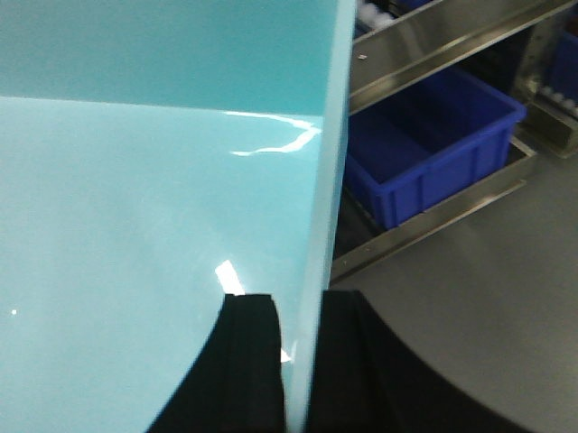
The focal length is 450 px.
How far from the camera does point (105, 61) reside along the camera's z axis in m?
0.247

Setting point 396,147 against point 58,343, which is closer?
point 58,343

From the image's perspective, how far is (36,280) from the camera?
20.9 cm

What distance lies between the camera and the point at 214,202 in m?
0.214

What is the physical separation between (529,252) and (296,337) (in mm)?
1073

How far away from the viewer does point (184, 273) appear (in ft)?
0.667

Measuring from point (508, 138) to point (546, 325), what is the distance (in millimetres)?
477

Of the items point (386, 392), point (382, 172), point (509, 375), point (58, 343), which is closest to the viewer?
point (386, 392)

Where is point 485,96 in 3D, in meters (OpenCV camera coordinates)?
(0.507, -0.273, 1.160)

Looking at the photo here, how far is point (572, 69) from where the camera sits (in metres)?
1.286

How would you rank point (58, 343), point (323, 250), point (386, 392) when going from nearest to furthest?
point (386, 392)
point (323, 250)
point (58, 343)

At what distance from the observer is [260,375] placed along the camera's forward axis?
0.082 m

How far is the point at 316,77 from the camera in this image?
9.45 inches

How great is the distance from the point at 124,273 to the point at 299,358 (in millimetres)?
134

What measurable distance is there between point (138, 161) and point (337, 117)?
5.00 inches

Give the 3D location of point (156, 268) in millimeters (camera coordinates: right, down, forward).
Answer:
(-60, 31, 205)

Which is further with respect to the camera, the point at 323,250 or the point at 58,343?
the point at 58,343

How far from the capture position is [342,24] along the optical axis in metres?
0.170

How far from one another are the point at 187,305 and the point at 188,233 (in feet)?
0.109

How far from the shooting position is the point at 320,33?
22.9cm

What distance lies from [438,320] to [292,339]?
2.926 feet

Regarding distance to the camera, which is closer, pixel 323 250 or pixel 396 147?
pixel 323 250

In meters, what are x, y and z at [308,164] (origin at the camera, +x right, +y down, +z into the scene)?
(0.010, -0.018, 0.220)
